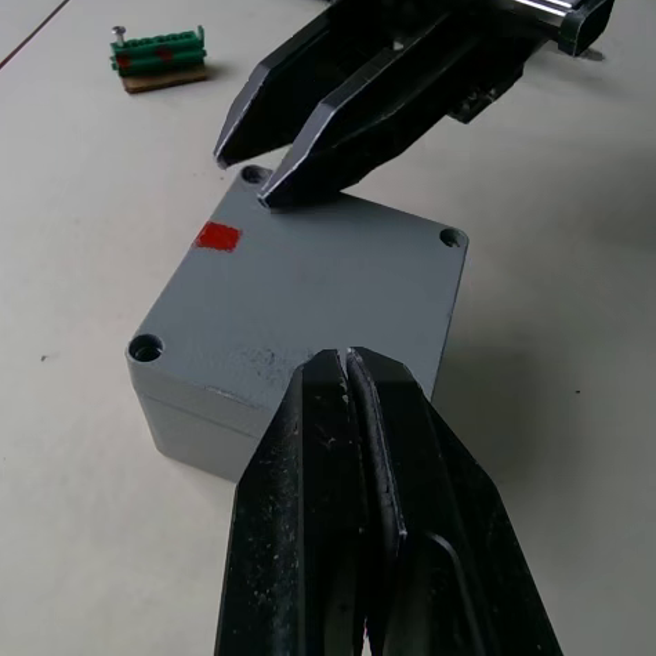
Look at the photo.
<question>I need the width of the green connector block. Use inches. Reply in plain English.</question>
<answer>That'd be about 0.7 inches.</answer>
<question>Give the true size of the green connector block along its longest axis. Use inches. Reply in plain English.</question>
<answer>Roughly 1.9 inches at its longest.</answer>
